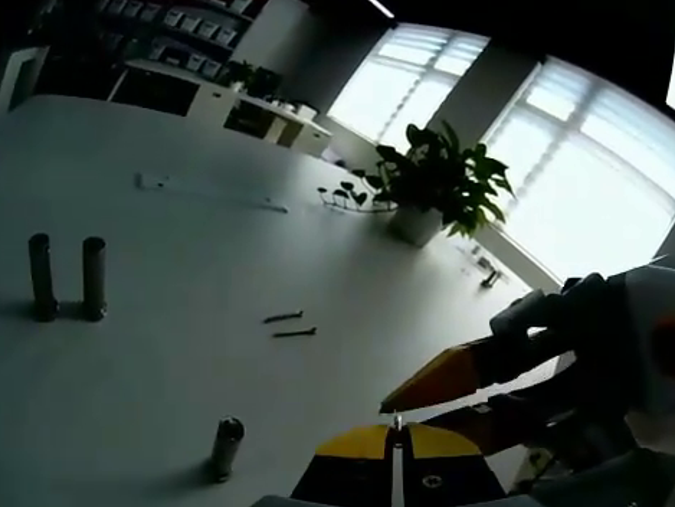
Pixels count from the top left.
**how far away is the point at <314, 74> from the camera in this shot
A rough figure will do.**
Looks like 456 cm.

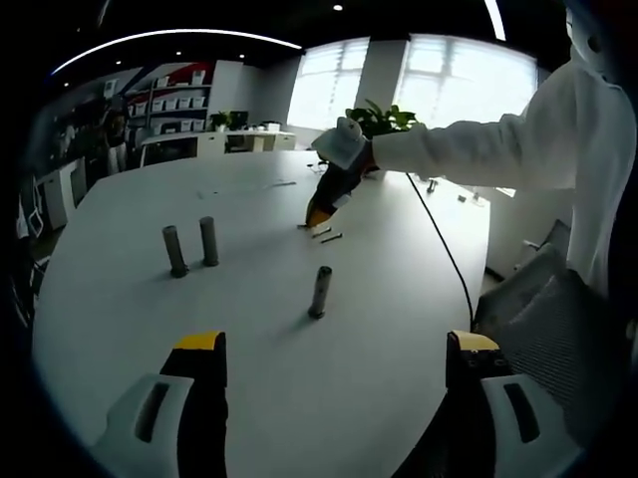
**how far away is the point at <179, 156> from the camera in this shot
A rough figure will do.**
Looks like 342 cm.

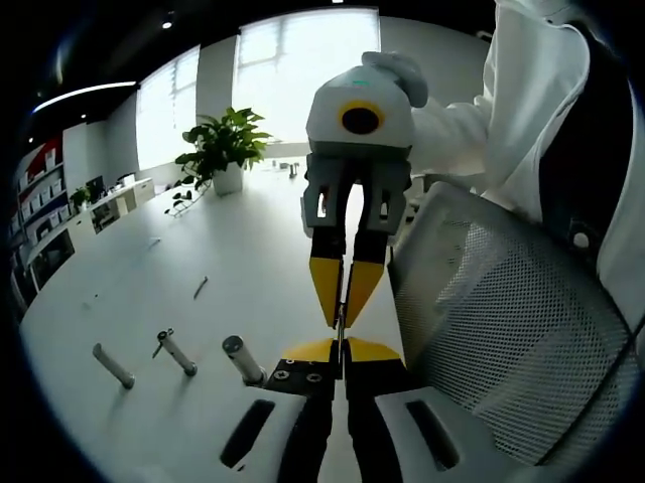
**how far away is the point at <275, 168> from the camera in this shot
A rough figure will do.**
Looks like 126 cm.

